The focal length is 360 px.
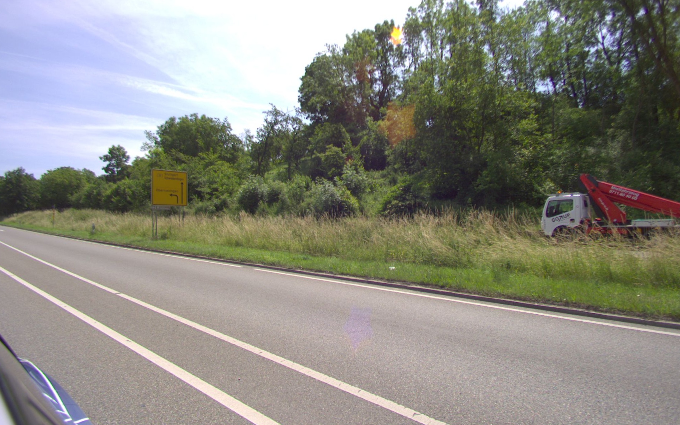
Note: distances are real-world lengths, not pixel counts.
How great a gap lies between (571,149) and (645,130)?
9.36m

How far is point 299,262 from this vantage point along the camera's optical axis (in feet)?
33.0

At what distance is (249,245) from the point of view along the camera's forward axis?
14524 mm

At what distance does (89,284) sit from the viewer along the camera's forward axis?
807cm

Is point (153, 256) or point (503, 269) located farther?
point (153, 256)

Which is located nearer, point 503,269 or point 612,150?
point 503,269

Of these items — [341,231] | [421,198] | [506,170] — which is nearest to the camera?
[341,231]

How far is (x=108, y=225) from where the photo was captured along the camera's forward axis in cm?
3039

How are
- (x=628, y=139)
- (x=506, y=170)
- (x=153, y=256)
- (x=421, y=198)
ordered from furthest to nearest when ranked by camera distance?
(x=628, y=139)
(x=506, y=170)
(x=421, y=198)
(x=153, y=256)

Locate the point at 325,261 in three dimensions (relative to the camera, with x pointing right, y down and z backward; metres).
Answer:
(-0.42, 1.38, -10.44)

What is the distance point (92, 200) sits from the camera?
59141 mm

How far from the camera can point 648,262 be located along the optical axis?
21.8 feet

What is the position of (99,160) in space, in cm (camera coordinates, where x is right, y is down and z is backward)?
(-5130, -1086, -7562)

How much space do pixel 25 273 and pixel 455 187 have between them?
78.8 ft

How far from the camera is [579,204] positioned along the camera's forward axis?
14479mm

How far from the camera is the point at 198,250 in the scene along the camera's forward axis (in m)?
14.2

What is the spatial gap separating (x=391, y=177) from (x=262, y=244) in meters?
20.1

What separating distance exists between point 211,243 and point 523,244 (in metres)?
13.0

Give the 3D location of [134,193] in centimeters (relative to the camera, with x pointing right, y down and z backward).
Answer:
(-2870, -254, -4970)

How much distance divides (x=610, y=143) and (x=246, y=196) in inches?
1190

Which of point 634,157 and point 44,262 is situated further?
point 634,157

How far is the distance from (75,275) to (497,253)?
1098 centimetres

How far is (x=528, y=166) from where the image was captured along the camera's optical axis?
27.1 metres
